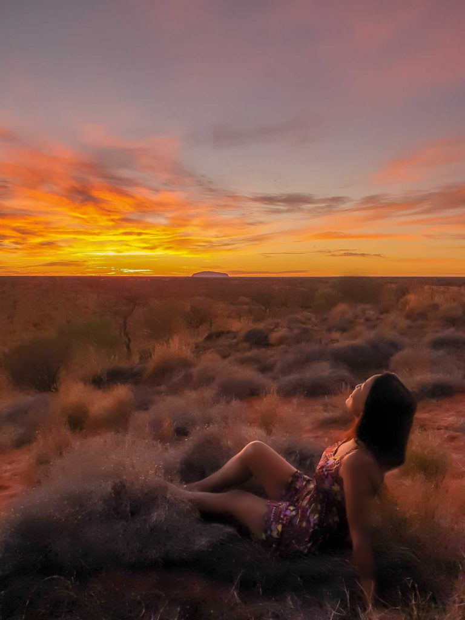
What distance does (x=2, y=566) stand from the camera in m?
2.96

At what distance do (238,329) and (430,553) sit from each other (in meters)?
13.9

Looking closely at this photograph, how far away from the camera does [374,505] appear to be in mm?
3430

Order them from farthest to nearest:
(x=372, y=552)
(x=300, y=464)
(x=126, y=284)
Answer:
(x=126, y=284)
(x=300, y=464)
(x=372, y=552)

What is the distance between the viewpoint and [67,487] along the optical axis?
3398 mm

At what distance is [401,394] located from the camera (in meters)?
2.66

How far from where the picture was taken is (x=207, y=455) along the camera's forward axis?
4859 millimetres

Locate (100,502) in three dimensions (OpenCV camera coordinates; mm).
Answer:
(-906, 1317, 3240)

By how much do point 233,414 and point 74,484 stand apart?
10.5ft

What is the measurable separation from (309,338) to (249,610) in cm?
1218

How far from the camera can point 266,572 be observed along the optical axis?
2.96m

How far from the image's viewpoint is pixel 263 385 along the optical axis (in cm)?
883

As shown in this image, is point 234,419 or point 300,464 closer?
point 300,464

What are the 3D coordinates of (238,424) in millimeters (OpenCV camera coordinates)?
(74, 1330, 5480)

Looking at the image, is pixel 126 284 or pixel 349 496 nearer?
pixel 349 496

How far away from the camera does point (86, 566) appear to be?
9.75 ft

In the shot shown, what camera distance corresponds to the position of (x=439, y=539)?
10.2 ft

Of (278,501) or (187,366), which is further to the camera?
(187,366)

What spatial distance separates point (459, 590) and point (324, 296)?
24.2 m

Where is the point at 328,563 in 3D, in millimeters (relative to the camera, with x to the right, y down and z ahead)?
(606, 1603, 2984)

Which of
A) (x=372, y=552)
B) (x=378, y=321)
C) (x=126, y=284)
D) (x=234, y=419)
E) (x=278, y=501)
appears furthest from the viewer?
(x=126, y=284)

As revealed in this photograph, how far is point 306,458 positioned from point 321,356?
612cm

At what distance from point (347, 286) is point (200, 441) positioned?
2445 centimetres
